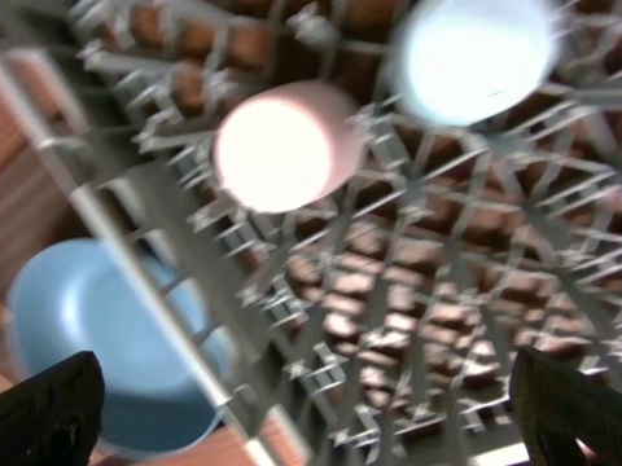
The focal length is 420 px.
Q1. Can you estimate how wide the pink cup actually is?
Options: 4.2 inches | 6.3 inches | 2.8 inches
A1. 2.8 inches

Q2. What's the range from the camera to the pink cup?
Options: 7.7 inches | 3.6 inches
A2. 7.7 inches

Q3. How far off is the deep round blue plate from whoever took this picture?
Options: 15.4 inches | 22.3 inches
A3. 15.4 inches

